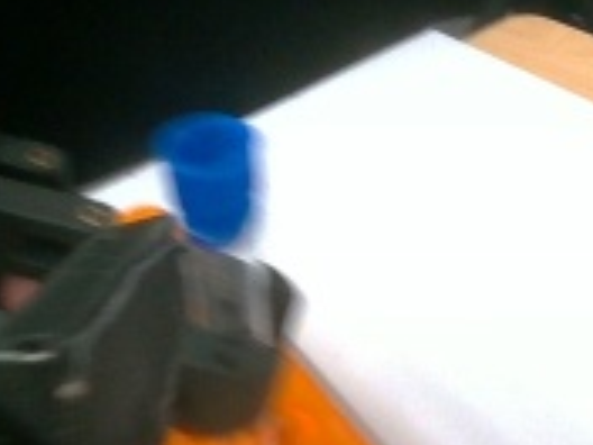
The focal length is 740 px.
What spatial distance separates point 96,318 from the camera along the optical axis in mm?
74

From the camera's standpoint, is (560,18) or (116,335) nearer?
(116,335)

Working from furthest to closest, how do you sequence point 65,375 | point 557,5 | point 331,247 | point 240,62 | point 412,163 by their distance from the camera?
1. point 557,5
2. point 240,62
3. point 412,163
4. point 331,247
5. point 65,375

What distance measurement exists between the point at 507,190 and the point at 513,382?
12.9cm

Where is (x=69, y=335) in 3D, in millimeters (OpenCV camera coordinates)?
(-22, 11, 72)

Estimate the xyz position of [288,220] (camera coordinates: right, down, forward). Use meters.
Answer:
(-0.004, -0.001, 0.409)

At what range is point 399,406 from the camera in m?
0.302

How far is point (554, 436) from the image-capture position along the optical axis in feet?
0.910

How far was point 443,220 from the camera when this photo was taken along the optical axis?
38.5 cm

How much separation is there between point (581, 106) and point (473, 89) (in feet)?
0.234

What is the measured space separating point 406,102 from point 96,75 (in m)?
0.683

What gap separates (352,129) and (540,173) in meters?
0.125

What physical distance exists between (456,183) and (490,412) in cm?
15.3

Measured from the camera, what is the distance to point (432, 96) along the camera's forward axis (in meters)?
0.481

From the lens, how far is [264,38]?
48.43 inches

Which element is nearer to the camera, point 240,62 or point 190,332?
point 190,332

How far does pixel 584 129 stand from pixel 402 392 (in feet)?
0.698

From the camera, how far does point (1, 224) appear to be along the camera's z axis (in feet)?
0.535

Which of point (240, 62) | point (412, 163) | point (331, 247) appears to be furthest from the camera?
point (240, 62)

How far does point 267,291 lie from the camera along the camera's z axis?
15.0 cm

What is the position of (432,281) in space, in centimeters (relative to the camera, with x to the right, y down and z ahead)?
(6.7, 2.9, 35.3)

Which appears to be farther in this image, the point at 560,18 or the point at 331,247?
the point at 560,18

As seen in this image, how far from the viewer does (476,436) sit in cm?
28.4
